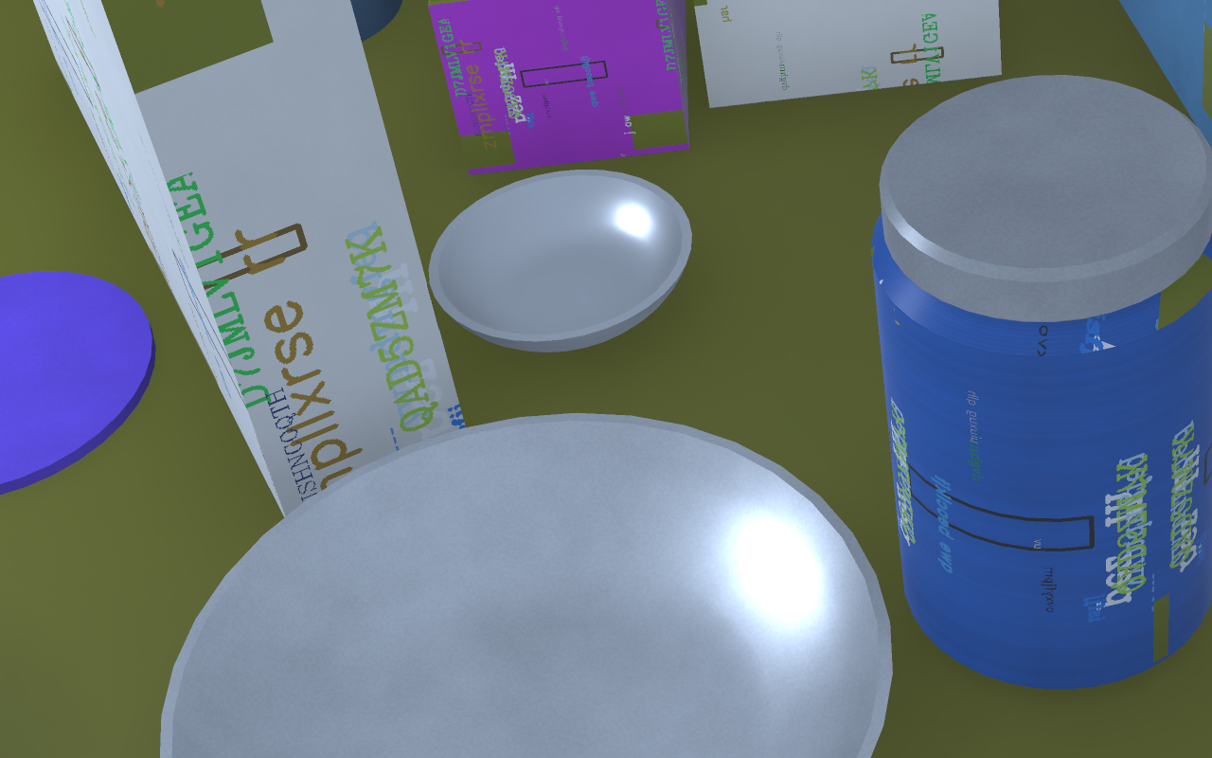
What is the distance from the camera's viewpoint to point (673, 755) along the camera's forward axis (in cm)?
55.8

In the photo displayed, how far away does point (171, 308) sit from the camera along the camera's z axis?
2.382 feet

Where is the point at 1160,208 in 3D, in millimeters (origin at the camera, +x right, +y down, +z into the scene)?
(117, -36, 477)

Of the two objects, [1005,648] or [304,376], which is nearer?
[1005,648]

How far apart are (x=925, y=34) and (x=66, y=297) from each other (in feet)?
0.957

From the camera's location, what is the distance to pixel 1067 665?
54.6 centimetres

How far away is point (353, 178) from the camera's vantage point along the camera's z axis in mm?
582

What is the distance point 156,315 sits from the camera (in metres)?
0.724

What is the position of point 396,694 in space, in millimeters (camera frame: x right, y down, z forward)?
(-54, 82, 586)

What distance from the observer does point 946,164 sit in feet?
1.639

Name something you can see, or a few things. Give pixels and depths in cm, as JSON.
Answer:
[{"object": "bowl", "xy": [561, 260], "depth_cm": 70.7}]

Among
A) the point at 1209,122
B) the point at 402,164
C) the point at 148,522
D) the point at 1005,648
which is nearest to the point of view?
the point at 1005,648

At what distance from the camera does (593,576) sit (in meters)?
0.603

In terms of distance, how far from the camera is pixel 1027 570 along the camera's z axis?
0.525 metres

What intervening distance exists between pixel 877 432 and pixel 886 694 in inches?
4.91

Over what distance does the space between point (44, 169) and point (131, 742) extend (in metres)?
0.273

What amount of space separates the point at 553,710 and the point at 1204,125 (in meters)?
0.288

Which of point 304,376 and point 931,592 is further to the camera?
point 304,376
